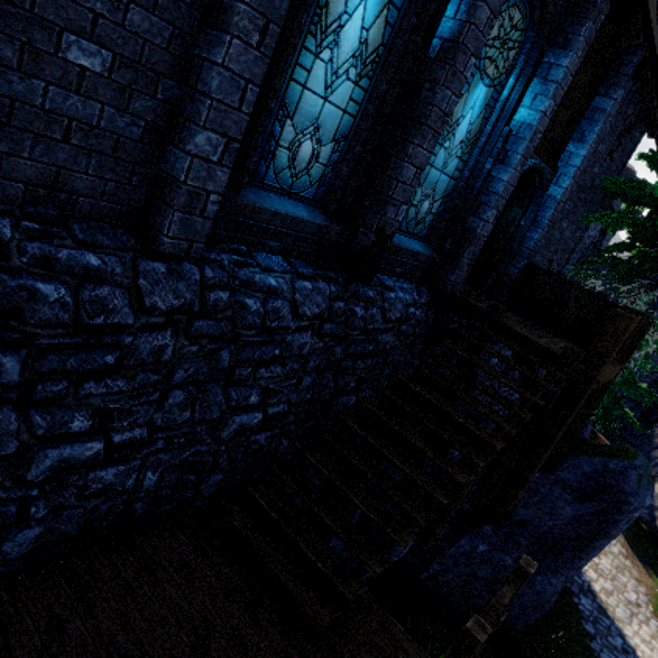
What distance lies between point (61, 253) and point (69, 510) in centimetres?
243

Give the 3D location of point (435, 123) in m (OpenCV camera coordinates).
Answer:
(1.36, -2.60, 6.33)

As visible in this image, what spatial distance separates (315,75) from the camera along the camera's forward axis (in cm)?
531

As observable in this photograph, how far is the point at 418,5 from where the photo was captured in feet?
18.7

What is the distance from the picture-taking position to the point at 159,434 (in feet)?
17.1

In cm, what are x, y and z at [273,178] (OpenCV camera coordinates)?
(-61, -167, 562)

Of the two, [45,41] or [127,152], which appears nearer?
[45,41]

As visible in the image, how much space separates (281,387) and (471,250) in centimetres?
463

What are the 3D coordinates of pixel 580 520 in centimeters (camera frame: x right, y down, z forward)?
(575, 436, 1109)

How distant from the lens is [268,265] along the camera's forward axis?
583 centimetres

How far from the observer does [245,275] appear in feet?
17.9

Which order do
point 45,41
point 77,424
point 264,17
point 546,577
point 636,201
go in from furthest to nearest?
point 636,201, point 546,577, point 77,424, point 264,17, point 45,41

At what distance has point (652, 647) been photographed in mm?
15382

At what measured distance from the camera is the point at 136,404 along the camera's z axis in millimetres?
4876

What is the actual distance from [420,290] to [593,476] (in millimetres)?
6026

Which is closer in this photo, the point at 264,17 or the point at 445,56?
the point at 264,17

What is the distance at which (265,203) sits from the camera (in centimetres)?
545

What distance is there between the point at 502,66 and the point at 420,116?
8.02 feet

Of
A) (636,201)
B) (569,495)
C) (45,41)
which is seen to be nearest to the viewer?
(45,41)

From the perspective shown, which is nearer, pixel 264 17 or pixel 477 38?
pixel 264 17

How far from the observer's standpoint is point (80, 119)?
12.8 ft

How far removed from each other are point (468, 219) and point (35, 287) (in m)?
7.22

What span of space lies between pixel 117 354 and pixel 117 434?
881 mm
